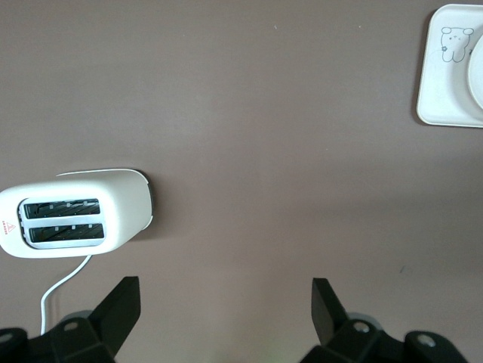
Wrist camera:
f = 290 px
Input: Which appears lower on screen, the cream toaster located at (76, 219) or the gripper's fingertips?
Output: the gripper's fingertips
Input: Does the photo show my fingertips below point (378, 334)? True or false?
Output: false
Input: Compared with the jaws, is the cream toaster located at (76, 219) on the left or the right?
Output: left
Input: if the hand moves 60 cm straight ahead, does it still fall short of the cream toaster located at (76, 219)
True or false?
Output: false
